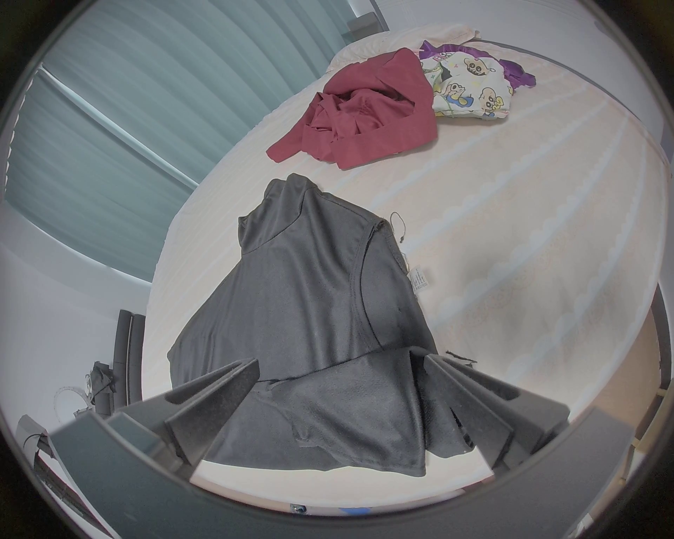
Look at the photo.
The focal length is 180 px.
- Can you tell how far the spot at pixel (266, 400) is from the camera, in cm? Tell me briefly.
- In camera coordinates, the spot at pixel (266, 400) has a depth of 18.7 centimeters.
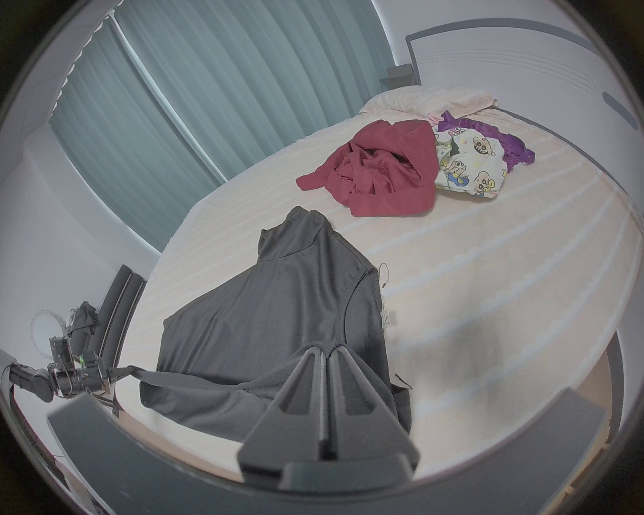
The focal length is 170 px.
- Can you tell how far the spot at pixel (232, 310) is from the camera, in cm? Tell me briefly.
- In camera coordinates, the spot at pixel (232, 310) has a depth of 32.5 centimeters.
